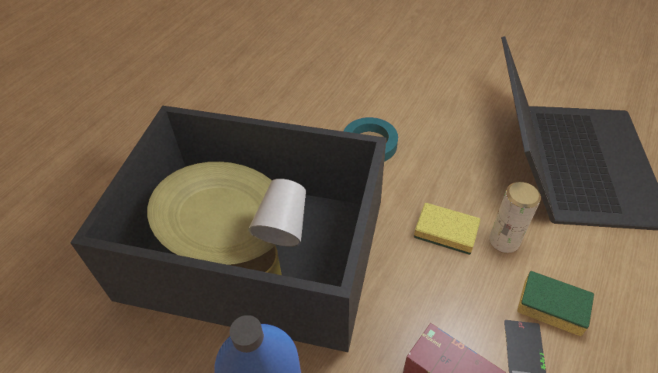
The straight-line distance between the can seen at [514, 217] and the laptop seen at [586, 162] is 30.3 centimetres.
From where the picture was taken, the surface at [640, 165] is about 100.4 centimetres away.
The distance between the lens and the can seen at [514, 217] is 81.6 centimetres.
